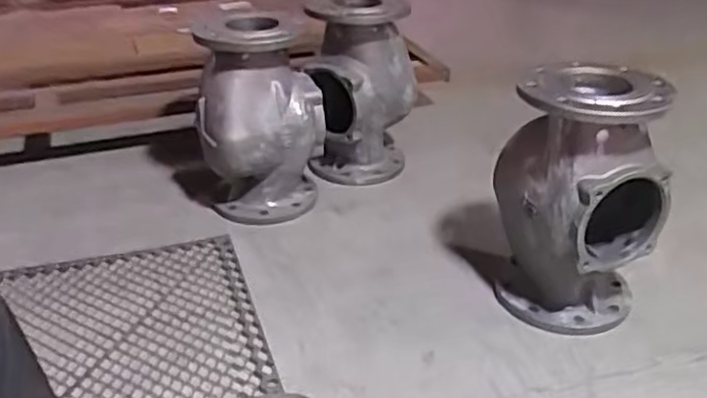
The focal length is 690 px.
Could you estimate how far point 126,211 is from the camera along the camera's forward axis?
4.652 ft

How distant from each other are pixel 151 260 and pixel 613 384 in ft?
2.569

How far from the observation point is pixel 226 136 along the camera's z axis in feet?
4.069

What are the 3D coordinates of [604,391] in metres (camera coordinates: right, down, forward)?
(0.343, 0.263, 0.944)

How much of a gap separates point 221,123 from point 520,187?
53.7 centimetres

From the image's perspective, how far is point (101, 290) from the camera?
1.165 metres

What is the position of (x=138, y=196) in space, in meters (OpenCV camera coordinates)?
(-0.447, -0.005, 1.432)

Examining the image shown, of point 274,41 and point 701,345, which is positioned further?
point 274,41

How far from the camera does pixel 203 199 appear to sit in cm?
143.6

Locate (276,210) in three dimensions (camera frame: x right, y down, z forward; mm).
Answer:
(-152, 22, 1368)

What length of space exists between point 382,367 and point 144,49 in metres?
1.289

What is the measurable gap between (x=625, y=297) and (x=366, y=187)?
1.870 ft

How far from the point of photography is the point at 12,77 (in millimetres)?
1677

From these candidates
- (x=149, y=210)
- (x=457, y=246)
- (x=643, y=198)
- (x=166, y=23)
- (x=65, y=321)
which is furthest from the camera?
(x=166, y=23)

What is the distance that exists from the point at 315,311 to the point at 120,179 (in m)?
0.610

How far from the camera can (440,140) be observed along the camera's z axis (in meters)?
1.593

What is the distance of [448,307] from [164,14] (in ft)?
4.706

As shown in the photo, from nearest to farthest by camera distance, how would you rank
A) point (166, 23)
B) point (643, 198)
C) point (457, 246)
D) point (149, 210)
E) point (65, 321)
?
point (643, 198) < point (65, 321) < point (457, 246) < point (149, 210) < point (166, 23)

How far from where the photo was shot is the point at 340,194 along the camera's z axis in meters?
1.449

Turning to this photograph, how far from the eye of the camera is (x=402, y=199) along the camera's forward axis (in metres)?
1.388

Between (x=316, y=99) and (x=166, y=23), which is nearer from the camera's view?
(x=316, y=99)

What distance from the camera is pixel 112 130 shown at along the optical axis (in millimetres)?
1629

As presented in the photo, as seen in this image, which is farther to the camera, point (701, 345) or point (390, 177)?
point (390, 177)
